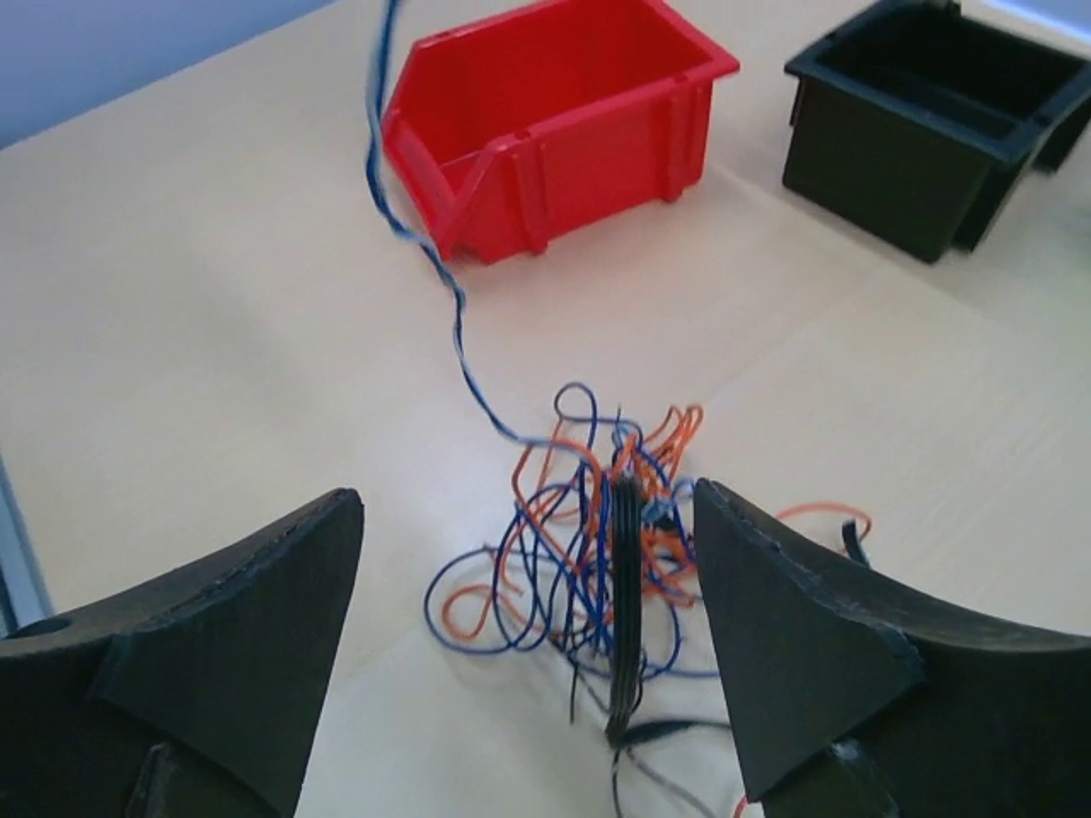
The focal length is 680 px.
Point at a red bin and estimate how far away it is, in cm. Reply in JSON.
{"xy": [513, 149], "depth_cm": 31.8}
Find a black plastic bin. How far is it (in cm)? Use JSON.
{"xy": [960, 132], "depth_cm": 29.8}
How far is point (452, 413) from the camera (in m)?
0.335
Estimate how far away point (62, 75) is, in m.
0.529
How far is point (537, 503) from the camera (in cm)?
30.4
